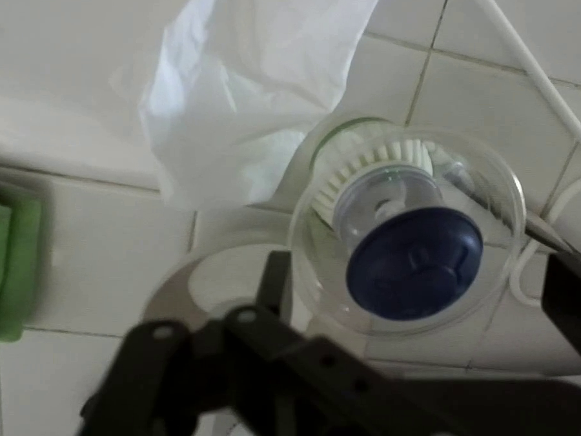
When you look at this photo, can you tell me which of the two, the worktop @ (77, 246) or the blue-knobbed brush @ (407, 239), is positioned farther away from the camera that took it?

worktop

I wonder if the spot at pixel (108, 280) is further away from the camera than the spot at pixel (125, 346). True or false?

True

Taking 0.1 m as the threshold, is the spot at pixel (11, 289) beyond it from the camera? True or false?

True

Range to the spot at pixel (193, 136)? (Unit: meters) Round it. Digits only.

0.23

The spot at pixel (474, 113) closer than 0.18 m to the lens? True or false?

False

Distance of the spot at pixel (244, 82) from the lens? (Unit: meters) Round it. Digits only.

0.24

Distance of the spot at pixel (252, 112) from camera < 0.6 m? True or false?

True

